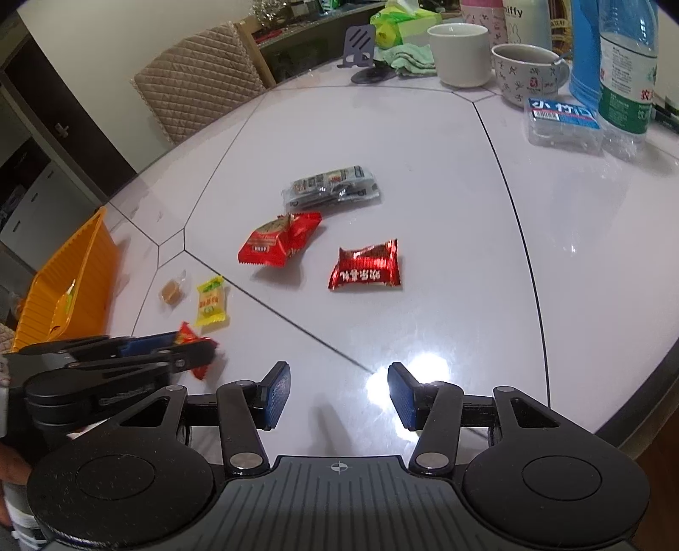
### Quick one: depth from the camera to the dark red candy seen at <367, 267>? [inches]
9.0 inches

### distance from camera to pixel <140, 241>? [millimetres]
400 millimetres

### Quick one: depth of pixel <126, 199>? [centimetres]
52.5 centimetres

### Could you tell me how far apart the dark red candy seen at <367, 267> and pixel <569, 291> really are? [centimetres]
15.1 centimetres

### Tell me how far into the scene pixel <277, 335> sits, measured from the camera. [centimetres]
24.0 centimetres

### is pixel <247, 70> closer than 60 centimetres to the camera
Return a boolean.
False

